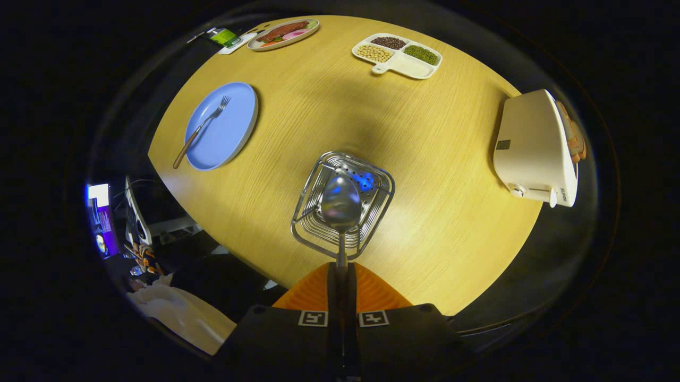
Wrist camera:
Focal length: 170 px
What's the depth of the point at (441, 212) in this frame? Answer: approx. 9.7 inches
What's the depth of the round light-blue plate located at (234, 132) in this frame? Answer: approx. 10.0 inches
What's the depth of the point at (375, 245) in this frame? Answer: approx. 10.3 inches
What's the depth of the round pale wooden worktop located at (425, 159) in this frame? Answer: approx. 9.3 inches
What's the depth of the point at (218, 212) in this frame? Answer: approx. 11.1 inches
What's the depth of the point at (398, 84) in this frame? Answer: approx. 8.8 inches
